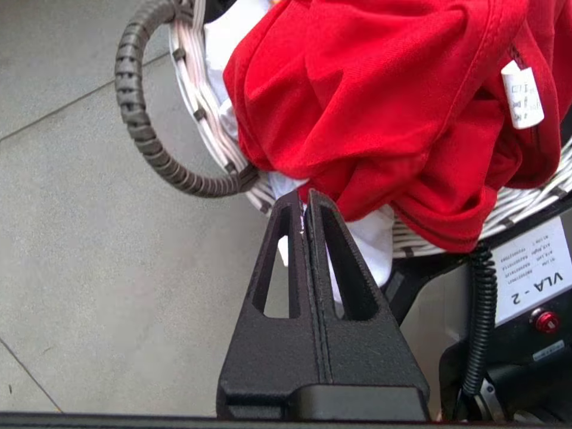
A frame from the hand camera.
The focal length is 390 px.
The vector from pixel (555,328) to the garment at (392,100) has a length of 42 cm.
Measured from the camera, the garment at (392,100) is 17 cm away.
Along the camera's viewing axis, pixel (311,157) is 18 cm out.
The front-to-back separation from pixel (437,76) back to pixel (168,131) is 41 cm.
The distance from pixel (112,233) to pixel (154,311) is 15 cm.
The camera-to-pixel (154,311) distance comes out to 63 cm.
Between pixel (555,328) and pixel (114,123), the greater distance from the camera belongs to pixel (114,123).
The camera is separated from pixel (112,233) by 58 cm.
